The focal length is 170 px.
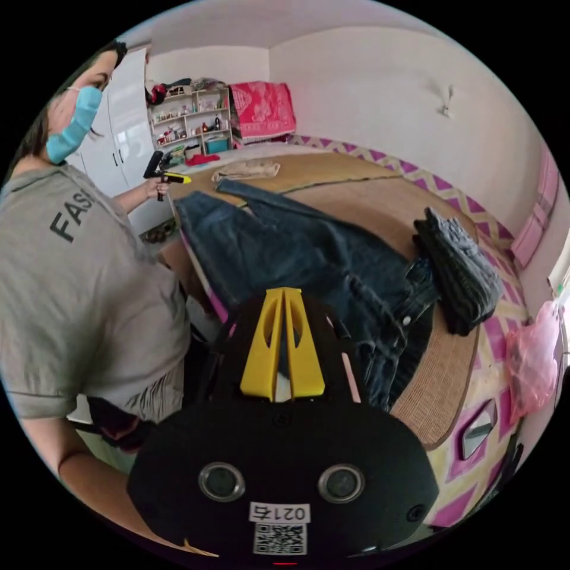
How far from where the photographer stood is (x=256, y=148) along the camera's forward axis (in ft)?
6.80

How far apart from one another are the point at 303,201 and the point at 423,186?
1.80m

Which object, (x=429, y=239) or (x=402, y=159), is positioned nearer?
(x=429, y=239)

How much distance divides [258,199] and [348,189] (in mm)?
595

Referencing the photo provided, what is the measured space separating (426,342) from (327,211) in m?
0.64

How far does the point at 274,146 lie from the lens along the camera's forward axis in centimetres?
214.8

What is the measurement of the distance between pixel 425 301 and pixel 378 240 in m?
0.27

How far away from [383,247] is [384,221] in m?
0.30

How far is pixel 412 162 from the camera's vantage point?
1.29m

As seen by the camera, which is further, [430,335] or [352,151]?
[352,151]

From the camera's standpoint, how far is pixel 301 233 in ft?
1.79

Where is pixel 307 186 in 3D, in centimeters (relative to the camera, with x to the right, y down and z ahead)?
(11.8, -61.2, 88.2)

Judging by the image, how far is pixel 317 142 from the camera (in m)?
2.12

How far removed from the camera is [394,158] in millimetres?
1433

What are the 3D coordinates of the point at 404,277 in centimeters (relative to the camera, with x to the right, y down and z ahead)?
(33.1, -3.4, 41.1)

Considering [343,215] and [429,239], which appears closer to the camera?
[429,239]

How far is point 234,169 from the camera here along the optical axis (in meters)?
0.93

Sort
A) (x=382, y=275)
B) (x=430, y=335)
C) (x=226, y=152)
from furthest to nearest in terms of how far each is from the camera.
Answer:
(x=226, y=152)
(x=382, y=275)
(x=430, y=335)

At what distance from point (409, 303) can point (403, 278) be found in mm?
90

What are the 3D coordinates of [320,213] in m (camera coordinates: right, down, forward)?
(0.136, -0.313, 0.642)

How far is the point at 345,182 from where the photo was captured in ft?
3.26

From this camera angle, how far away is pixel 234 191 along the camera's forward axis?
784 mm

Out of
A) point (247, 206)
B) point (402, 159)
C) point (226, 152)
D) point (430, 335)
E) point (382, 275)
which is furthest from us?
point (226, 152)
